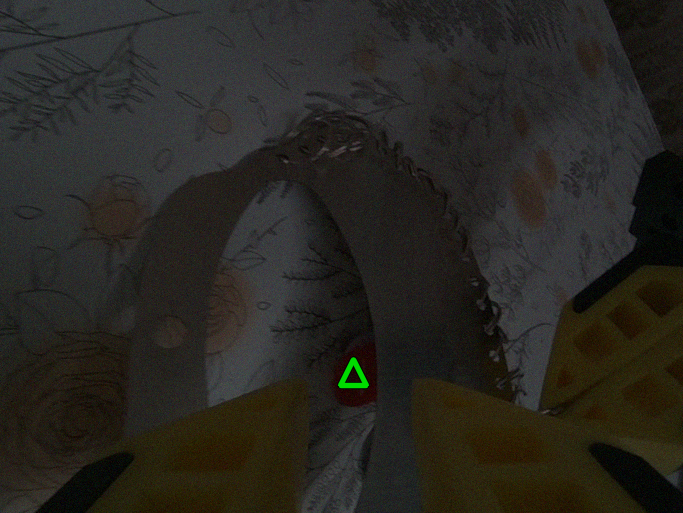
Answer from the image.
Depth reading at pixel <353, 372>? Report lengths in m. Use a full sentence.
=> The depth of pixel <353, 372> is 0.166 m.
